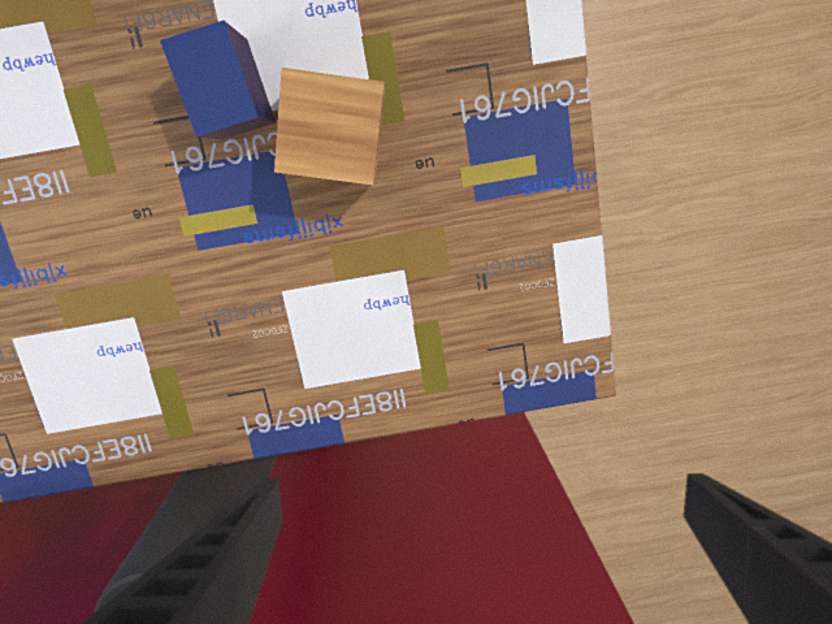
Seen from the hand camera, aiming at the block seen at (329, 126) calls for a shift up.
With respect to the gripper tips, the lateral displacement of the block seen at (217, 81) is 127 mm left.
Seen from the hand camera, aiming at the block seen at (217, 81) calls for a shift up.
The block seen at (329, 126) lies ahead of the gripper tips, along the gripper axis, by 247 mm.
The spot at pixel (437, 423) is located 337 mm from the end effector's fingertips.
In the end effector's own frame, reaching the spot at pixel (495, 96) takes a move of 36 mm right, 111 mm up and 310 mm forward.
